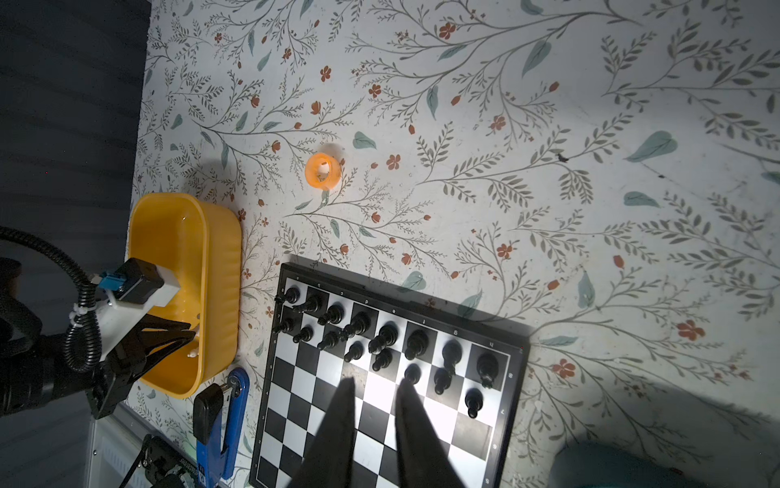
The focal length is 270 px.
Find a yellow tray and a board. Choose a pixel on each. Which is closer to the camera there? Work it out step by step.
Yellow tray: at (185, 232), depth ~ 43.8 cm
Board: at (304, 371), depth ~ 32.9 cm
Depths: 32.9 < 43.8
Closer to the camera: board
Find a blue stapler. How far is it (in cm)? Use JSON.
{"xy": [217, 453], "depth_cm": 37.4}
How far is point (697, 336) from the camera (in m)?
0.205
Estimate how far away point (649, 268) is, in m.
0.216
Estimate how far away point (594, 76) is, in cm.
23.0
